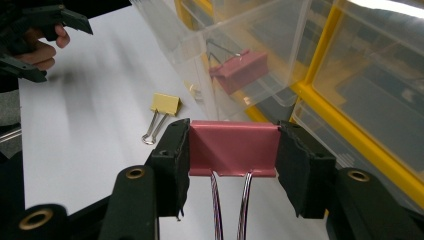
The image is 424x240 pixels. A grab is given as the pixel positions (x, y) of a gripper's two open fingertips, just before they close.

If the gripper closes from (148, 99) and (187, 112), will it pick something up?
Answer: Yes

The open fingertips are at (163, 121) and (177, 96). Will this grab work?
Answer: Yes

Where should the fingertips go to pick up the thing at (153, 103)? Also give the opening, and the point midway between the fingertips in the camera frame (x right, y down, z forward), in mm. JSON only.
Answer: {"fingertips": [[148, 101], [186, 112]], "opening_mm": 67, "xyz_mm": [-67, -20, 324]}

